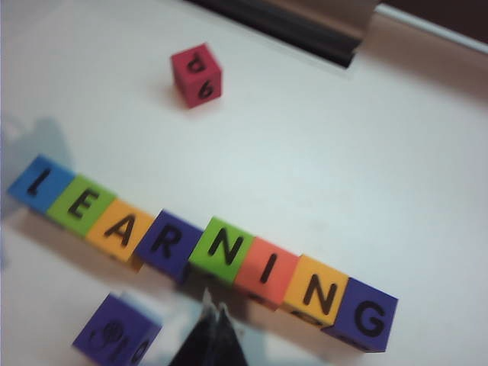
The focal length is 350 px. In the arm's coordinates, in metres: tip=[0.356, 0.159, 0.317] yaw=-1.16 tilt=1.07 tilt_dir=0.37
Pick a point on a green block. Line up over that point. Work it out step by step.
Green block: at (84, 201)
Spot straight below the gripper: (222, 363)
Error right in the picture ~ -0.152 m
Error up in the picture ~ 0.144 m
Picture right, in the arm's axes = (cos(yaw), sin(yaw)) = (cos(-1.16), sin(-1.16)) = (0.399, -0.917)
Picture up, in the arm's axes = (-sin(yaw), cos(yaw)) = (0.917, 0.399)
Move = error right * picture right + error up * picture up = -0.152 * (0.399, -0.917) + 0.144 * (0.917, 0.399) = (0.071, 0.197) m
New position = tip + move = (0.356, 0.159) + (0.071, 0.197) = (0.427, 0.356) m
Length of the move = sqrt(0.071**2 + 0.197**2) = 0.209 m
Lined up already (within 0.02 m)? 0.209 >= 0.02, so no
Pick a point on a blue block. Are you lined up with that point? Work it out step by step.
Blue block: at (38, 187)
Spot straight below the gripper: (222, 363)
Error right in the picture ~ -0.203 m
Error up in the picture ~ 0.158 m
Picture right, in the arm's axes = (cos(yaw), sin(yaw)) = (cos(-1.16), sin(-1.16)) = (0.399, -0.917)
Picture up, in the arm's axes = (-sin(yaw), cos(yaw)) = (0.917, 0.399)
Move = error right * picture right + error up * picture up = -0.203 * (0.399, -0.917) + 0.158 * (0.917, 0.399) = (0.064, 0.249) m
New position = tip + move = (0.356, 0.159) + (0.064, 0.249) = (0.420, 0.408) m
Length of the move = sqrt(0.064**2 + 0.249**2) = 0.257 m
Lined up (within 0.02 m)? 0.257 >= 0.02, so no
